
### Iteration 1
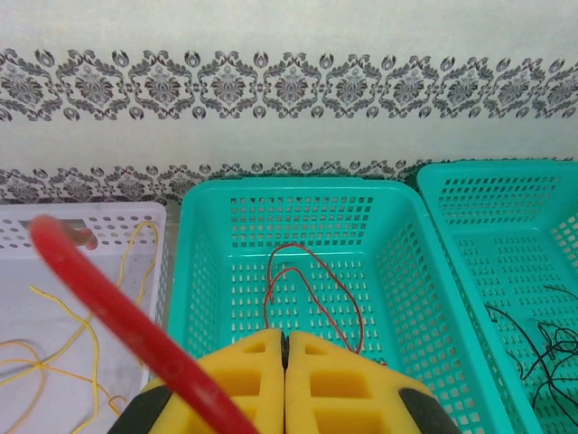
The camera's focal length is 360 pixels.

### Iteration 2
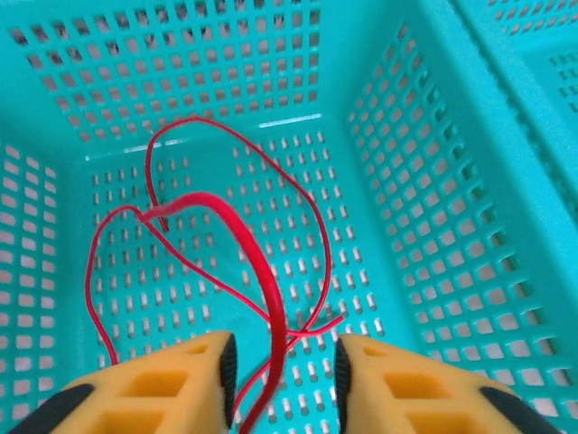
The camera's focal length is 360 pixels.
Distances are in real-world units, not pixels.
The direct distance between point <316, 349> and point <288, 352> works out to 0.6 inches.
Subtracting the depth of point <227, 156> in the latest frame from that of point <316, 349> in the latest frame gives -1.7 inches.
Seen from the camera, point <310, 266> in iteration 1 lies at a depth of 17.7 inches.
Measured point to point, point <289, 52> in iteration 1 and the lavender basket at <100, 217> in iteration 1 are 10.4 inches apart.
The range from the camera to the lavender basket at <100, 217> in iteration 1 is 15.3 inches.
